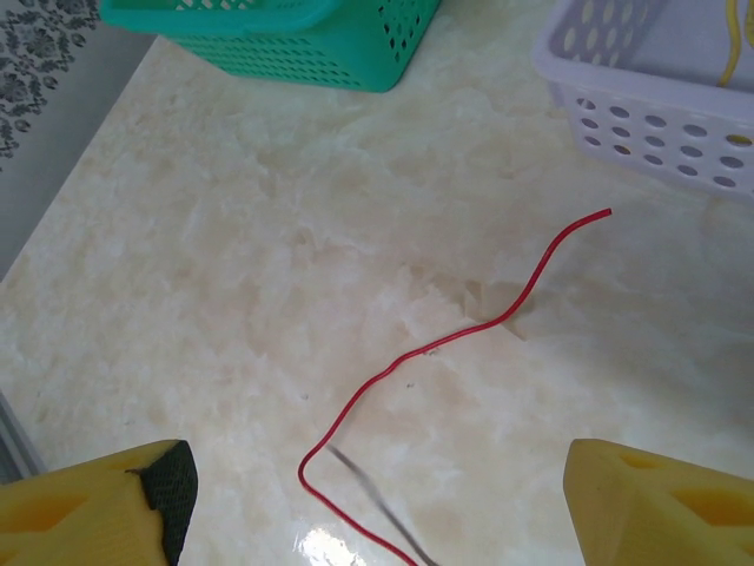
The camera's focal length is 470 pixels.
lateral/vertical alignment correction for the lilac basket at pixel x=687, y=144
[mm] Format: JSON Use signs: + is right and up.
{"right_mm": 125, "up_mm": 44}

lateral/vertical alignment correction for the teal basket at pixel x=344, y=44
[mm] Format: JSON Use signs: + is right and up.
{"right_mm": -19, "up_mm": 84}

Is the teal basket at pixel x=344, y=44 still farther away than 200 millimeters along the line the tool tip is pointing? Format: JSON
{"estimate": true}

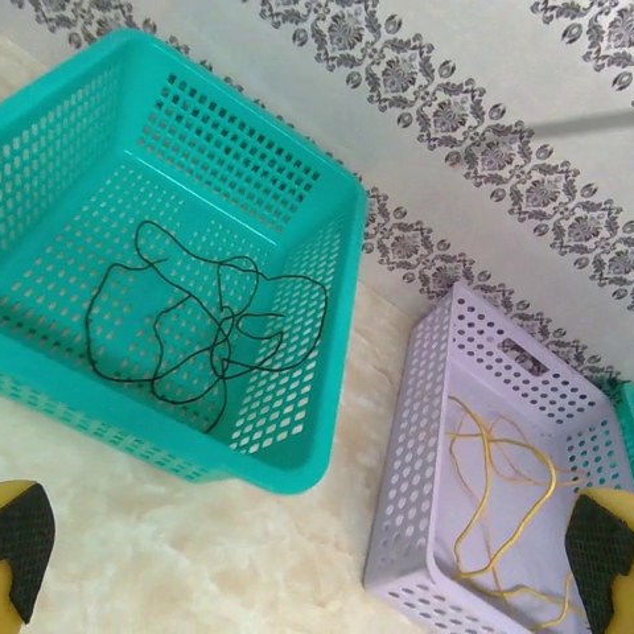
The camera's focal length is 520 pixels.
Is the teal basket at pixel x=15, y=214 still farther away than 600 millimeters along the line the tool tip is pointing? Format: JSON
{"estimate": false}

